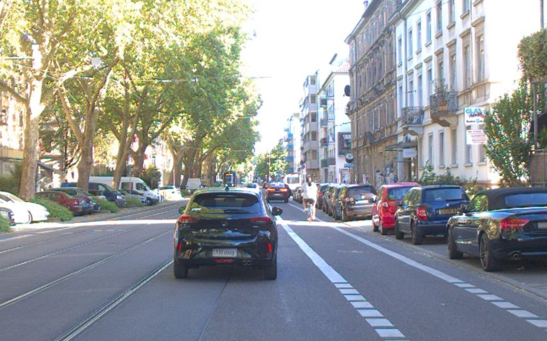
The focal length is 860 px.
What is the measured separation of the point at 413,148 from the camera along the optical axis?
5444 centimetres

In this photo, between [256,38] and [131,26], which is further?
[256,38]

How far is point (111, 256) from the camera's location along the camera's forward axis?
63.0 feet

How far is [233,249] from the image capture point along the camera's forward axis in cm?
1311

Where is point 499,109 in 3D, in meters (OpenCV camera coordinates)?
(7.98, -2.06, 30.56)

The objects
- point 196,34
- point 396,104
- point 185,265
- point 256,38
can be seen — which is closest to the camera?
point 185,265

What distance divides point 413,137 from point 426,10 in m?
8.40

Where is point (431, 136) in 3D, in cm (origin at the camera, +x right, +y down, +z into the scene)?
(931, -189, 5086)

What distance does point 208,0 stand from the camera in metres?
46.5

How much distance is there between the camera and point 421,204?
72.6ft

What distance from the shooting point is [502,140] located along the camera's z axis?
2750cm

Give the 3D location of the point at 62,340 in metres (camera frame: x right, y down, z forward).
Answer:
(-2.07, 1.60, 8.41)

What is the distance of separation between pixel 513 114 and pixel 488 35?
342 inches

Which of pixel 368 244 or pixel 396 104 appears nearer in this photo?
pixel 368 244

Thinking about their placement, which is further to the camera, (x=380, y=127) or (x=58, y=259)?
(x=380, y=127)

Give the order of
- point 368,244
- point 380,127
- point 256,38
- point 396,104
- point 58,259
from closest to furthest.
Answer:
point 58,259 → point 368,244 → point 396,104 → point 380,127 → point 256,38

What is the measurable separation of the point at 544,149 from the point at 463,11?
17447 mm

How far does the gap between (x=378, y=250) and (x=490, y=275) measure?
246 inches

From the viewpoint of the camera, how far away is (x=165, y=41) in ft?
141

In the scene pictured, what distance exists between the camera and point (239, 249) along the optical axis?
13.1 metres

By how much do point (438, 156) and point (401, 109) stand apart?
39.4 feet

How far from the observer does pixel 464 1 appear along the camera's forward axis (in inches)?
1660

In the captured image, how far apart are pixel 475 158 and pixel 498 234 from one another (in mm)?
25805
